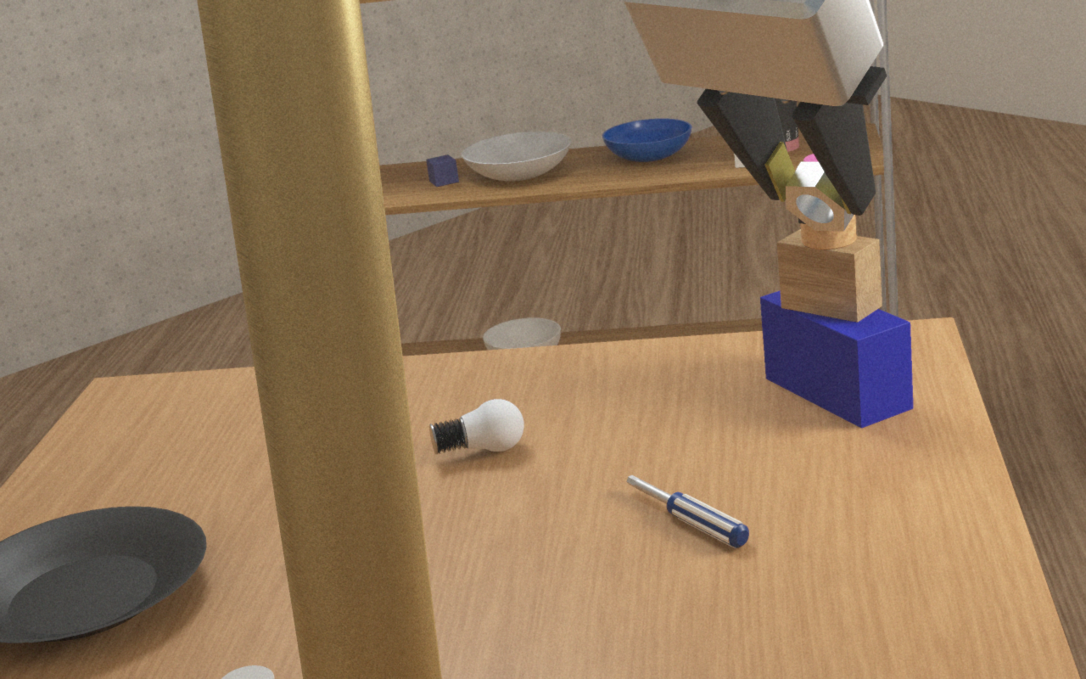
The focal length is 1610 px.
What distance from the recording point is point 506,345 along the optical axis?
8.364 feet

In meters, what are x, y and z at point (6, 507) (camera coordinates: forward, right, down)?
(1.296, -0.432, 0.135)

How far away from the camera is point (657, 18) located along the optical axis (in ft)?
2.368

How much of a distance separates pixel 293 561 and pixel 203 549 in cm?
57.5

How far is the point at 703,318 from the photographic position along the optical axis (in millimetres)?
3423

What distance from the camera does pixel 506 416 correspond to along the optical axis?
1261 millimetres

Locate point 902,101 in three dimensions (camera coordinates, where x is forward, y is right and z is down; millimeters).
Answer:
(4810, 1074, -711)

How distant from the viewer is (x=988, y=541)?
1070mm

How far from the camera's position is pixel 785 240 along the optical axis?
4.171 feet

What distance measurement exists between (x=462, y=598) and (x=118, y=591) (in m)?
0.253

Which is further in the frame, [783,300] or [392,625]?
[783,300]

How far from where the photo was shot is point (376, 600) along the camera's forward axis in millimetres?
586

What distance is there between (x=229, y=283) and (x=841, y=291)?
9.317 ft

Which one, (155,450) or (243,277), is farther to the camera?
(155,450)

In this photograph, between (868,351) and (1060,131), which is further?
(1060,131)

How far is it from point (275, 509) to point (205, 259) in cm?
270.2

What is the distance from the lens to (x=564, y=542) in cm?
113.6

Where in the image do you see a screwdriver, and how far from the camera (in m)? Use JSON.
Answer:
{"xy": [697, 514], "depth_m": 1.119}
